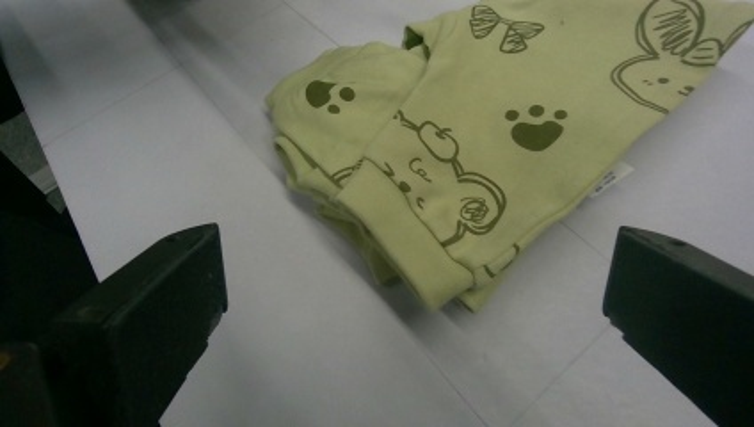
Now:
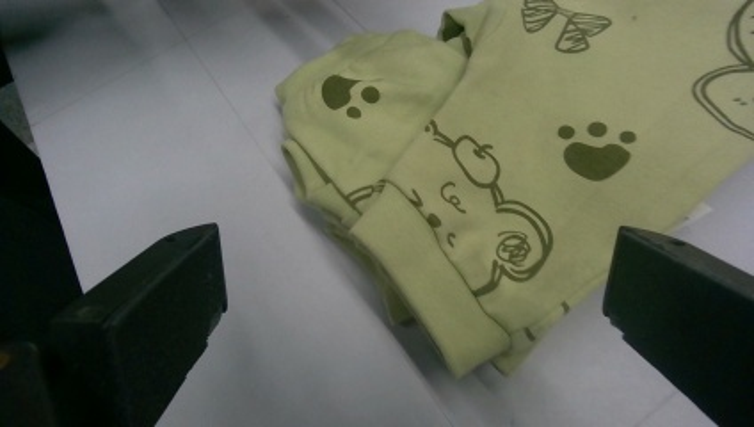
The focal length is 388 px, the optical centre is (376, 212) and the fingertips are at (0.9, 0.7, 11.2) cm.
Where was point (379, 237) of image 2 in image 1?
[360, 201]
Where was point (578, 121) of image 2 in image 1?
[521, 106]
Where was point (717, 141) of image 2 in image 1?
[630, 112]
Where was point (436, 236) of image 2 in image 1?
[407, 199]
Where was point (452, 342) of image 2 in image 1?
[425, 281]
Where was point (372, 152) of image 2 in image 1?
[351, 139]
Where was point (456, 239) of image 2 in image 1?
[424, 202]
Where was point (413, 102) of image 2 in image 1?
[383, 98]
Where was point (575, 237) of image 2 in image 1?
[523, 196]
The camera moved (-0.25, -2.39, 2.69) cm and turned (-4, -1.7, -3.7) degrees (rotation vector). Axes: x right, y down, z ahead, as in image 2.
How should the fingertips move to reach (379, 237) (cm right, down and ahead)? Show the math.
Match in image 1: (360, 201)
Lens distortion: small
With the camera's turn undone = (360, 201) rotated by (4, 1.7, 3.7) degrees = (373, 173)
Shift in y = 173 - 237 = -64 px
Pixels from centre = 173 - 212 = -39 px
Depth = (focal length * move down - pixels from centre * move ahead) / shift = (388 * (-2.39) - (-39) * 2.69) / (-64) = (-927.32 - (-104.91)) / (-64) = -822.41 / (-64) = 12.9 cm
Right of the camera = (x - centre x) * depth / focal length = (379 - 376) * 12.9 / 388 = 0.1 cm
Down from the camera = (y - centre y) * depth / focal length = (237 - 212) * 12.9 / 388 = 0.8 cm
From the fingertips = (right, down, depth) - fingertips = (0.1, 0.8, 12.9) - (0.9, 0.7, 11.2) = (-0.8, 0.1, 1.7) cm
Would closing now pinch that exact spot? maybe
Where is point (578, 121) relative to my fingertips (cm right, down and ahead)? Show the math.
Match in image 1: (521, 106)
Lens distortion: small
With the camera's turn undone = (521, 106) rotated by (4, 1.7, 3.7) degrees = (545, 85)
Shift in y = 85 - 121 = -36 px
Pixels from centre = 85 - 212 = -127 px
Depth = (focal length * move down - pixels from centre * move ahead) / shift = (388 * (-2.39) - (-127) * 2.69) / (-36) = (-927.32 - (-341.63)) / (-36) = -585.69 / (-36) = 16.3 cm
Right of the camera = (x - centre x) * depth / focal length = (578 - 376) * 16.3 / 388 = 8.5 cm
Down from the camera = (y - centre y) * depth / focal length = (121 - 212) * 16.3 / 388 = -3.8 cm
From the fingertips = (right, down, depth) - fingertips = (8.5, -3.8, 16.3) - (0.9, 0.7, 11.2) = (7.6, -4.5, 5.1) cm
Would closing now pinch that exact spot? no
